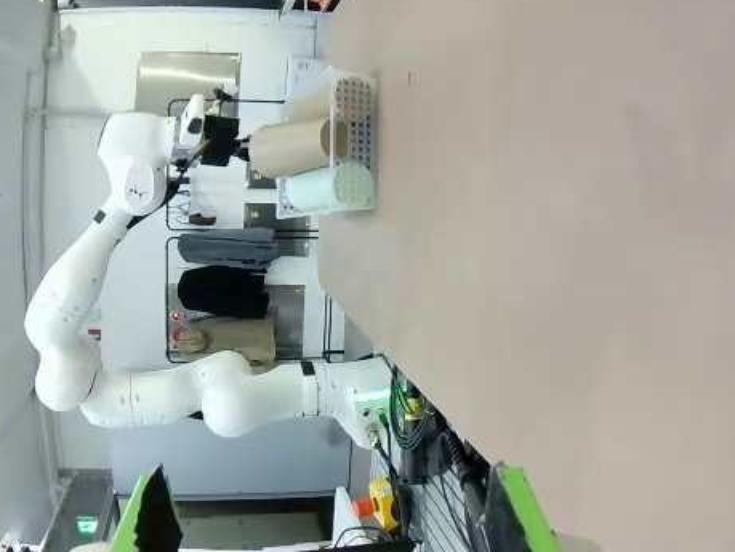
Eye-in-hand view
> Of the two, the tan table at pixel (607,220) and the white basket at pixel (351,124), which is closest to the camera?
tan table
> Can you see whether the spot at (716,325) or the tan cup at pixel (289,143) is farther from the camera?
tan cup at pixel (289,143)
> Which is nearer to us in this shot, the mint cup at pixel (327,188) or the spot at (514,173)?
spot at (514,173)
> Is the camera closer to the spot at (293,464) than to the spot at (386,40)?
no
